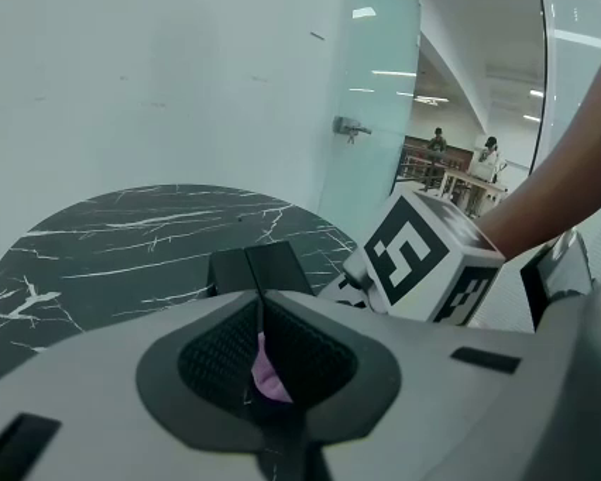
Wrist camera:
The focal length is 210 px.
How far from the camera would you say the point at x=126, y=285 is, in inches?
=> 10.9 in
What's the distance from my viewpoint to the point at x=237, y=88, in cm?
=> 62.8 cm
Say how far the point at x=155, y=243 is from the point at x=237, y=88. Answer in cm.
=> 63.1 cm
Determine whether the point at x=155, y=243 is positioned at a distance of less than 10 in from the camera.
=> Nope
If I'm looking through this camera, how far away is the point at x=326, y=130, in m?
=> 0.977 m
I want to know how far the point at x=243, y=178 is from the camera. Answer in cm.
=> 83.3 cm
